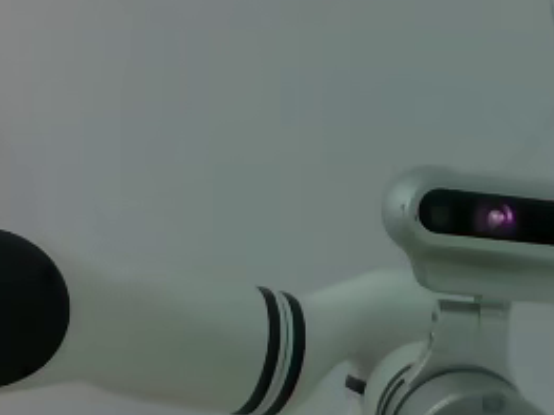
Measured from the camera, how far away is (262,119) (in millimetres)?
735

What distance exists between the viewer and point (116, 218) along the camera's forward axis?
74.3 cm

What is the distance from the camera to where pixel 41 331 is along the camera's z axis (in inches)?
18.37

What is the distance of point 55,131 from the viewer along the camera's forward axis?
2.447 feet

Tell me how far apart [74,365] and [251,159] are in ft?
0.907

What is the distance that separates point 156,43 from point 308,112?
0.306ft

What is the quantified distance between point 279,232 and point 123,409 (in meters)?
0.134

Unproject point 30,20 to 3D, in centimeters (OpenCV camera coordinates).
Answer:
(-13.6, -10.4, 74.7)

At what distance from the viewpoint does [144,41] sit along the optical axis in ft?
2.431

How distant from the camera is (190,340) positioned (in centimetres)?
49.9

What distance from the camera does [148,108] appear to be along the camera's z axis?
74.1 centimetres

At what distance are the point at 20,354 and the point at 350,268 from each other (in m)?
0.296

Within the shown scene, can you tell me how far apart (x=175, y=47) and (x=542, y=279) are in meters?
0.351

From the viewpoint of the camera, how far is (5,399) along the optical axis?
0.745m

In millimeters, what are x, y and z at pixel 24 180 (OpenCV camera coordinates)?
(-141, -15, 748)

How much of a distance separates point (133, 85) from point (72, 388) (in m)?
0.176

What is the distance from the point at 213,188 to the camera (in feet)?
2.421

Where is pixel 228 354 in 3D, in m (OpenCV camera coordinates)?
(-0.019, 0.058, 0.508)
